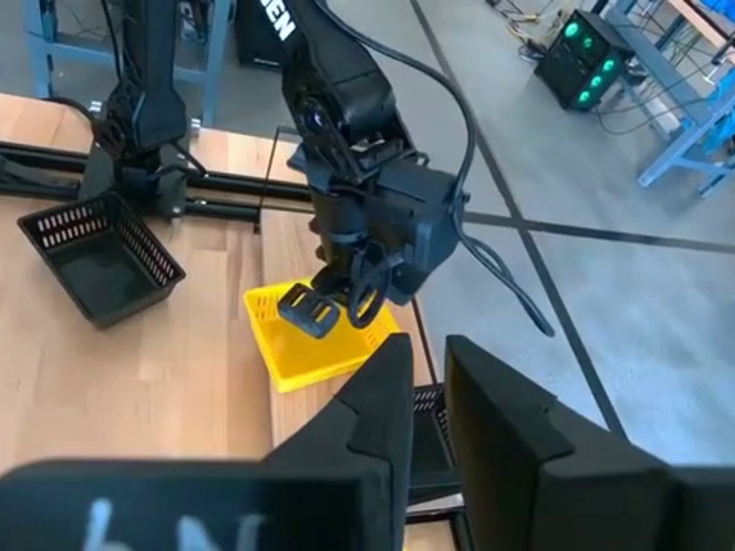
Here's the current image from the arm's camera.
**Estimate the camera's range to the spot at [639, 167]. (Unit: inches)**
127.3 in

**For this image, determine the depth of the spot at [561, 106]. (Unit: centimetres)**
338.9 cm

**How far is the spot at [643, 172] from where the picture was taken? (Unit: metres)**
3.082 m

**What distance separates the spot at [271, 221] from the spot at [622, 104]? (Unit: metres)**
3.536 m

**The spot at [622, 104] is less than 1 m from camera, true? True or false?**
False

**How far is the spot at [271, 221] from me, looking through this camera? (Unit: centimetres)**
68.5 cm

